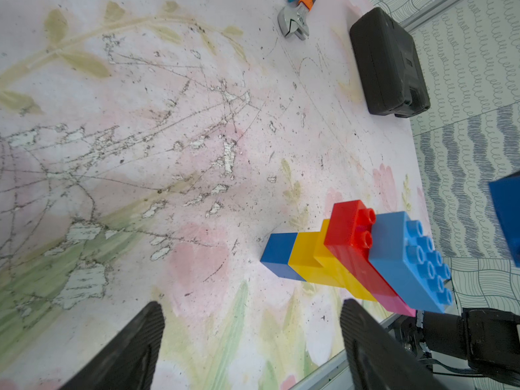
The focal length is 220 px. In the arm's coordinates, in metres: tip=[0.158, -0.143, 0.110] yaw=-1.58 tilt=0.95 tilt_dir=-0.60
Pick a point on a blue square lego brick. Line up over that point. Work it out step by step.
Blue square lego brick: pixel (405, 259)
Spot straight below the gripper: (171, 287)
Error right in the picture: about 0.080 m
Error up in the picture: about 0.020 m
Picture right, in the arm's axes = (cos(yaw), sin(yaw)) = (cos(-1.58), sin(-1.58)) = (-0.009, -1.000)
Picture up, in the arm's axes = (-sin(yaw), cos(yaw)) = (1.000, -0.009)
Move = error right * picture right + error up * picture up = 0.080 * (-0.009, -1.000) + 0.020 * (1.000, -0.009) = (0.019, -0.080) m
Goal = tip + move = (0.158, -0.143) + (0.019, -0.080) = (0.177, -0.223) m
Distance to move = sqrt(0.019^2 + (-0.080)^2) = 0.082 m
Lined up already (within 0.02 m)? 0.082 >= 0.02, so no
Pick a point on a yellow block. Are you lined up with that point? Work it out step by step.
Yellow block: pixel (328, 261)
Spot straight below the gripper: (171, 287)
Error right in the picture: about 0.081 m
Error up in the picture: about 0.018 m
Picture right, in the arm's axes = (cos(yaw), sin(yaw)) = (cos(-1.58), sin(-1.58)) = (-0.009, -1.000)
Picture up, in the arm's axes = (-sin(yaw), cos(yaw)) = (1.000, -0.009)
Move = error right * picture right + error up * picture up = 0.081 * (-0.009, -1.000) + 0.018 * (1.000, -0.009) = (0.017, -0.081) m
Goal = tip + move = (0.158, -0.143) + (0.017, -0.081) = (0.175, -0.224) m
Distance to move = sqrt(0.017^2 + (-0.081)^2) = 0.083 m
Lined up (within 0.02 m)? 0.083 >= 0.02, so no
